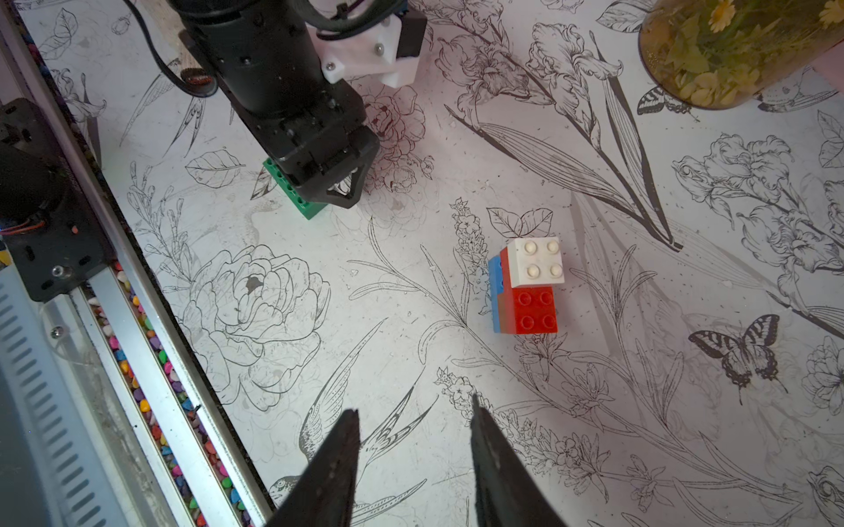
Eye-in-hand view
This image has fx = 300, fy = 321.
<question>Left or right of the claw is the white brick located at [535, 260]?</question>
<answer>Right</answer>
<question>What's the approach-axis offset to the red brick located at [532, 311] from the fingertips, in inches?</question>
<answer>4.7 inches</answer>
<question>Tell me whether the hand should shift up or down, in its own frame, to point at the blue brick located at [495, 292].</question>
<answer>Down</answer>
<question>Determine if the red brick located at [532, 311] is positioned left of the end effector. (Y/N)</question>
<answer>N</answer>
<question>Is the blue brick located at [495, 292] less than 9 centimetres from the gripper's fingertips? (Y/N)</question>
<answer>N</answer>
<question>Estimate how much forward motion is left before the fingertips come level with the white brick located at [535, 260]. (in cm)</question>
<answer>12.5 centimetres</answer>
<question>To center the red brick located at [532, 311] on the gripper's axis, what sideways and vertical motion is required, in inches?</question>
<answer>Right by 3.4 inches, then down by 1.7 inches</answer>
